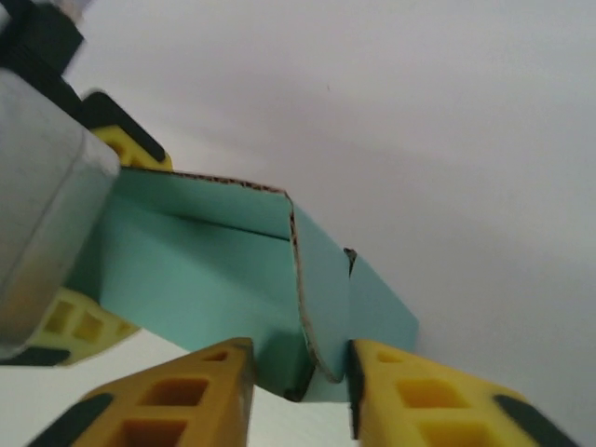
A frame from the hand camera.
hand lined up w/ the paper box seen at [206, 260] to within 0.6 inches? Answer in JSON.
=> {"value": false}
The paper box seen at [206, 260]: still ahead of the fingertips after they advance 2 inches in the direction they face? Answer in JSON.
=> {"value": false}
